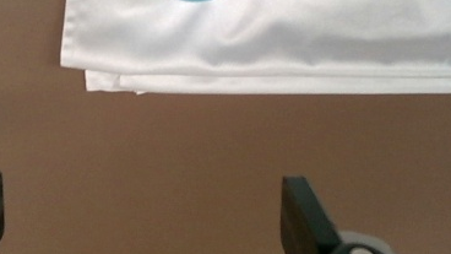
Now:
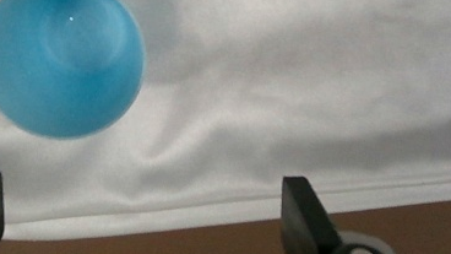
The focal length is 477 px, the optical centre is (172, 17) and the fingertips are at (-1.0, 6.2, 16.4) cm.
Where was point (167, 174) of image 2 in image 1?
[239, 52]
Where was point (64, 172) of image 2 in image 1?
[168, 42]
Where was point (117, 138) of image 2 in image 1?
[206, 22]
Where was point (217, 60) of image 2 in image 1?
out of view
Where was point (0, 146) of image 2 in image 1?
[124, 20]
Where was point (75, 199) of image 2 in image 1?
[174, 62]
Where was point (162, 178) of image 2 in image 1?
[235, 54]
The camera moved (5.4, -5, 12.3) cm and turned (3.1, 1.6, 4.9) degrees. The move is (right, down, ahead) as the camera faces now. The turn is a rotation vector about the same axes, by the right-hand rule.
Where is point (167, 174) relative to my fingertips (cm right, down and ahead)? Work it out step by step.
In image 1: (239, 52)
Lens distortion: small
With the camera's turn undone = (239, 52) rotated by (-3.1, -1.6, -4.9) degrees = (230, 73)
Parallax in y = 73 − 174 = -101 px
Pixels from centre = 73 − 17 = 56 px
Depth = (focal length × move down − pixels from centre × move ahead) ÷ parallax = (477 × (-5) − 56 × 12.3) ÷ (-101) = (-2385 − 688.8) ÷ (-101) = -3073.8 ÷ (-101) = 30.4 cm
Right of the camera = (x − centre x) × depth ÷ focal length = (167 − 172) × 30.4 ÷ 477 = -0.3 cm
Down from the camera = (y − centre y) × depth ÷ focal length = (174 − 17) × 30.4 ÷ 477 = 10.0 cm
From the fingertips = (right, down, depth) − fingertips = (-0.3, 10.0, 30.4) − (-1.0, 6.2, 16.4) = (0.7, 3.8, 14.0) cm
If I closed now, would that point be between the fingertips? no
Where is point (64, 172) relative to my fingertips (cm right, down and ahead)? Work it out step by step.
In image 1: (168, 42)
Lens distortion: small
With the camera's turn undone = (168, 42) rotated by (-3.1, -1.6, -4.9) degrees = (158, 69)
Parallax in y = 69 − 172 = -103 px
Pixels from centre = 69 − 17 = 52 px
Depth = (focal length × move down − pixels from centre × move ahead) ÷ parallax = (477 × (-5) − 52 × 12.3) ÷ (-103) = (-2385 − 639.6) ÷ (-103) = -3024.6 ÷ (-103) = 29.4 cm
Right of the camera = (x − centre x) × depth ÷ focal length = (64 − 172) × 29.4 ÷ 477 = -6.7 cm
Down from the camera = (y − centre y) × depth ÷ focal length = (172 − 17) × 29.4 ÷ 477 = 9.6 cm
From the fingertips = (right, down, depth) − fingertips = (-6.7, 9.6, 29.4) − (-1.0, 6.2, 16.4) = (-5.7, 3.4, 13.0) cm
If I closed now, would that point be between the fingertips? no
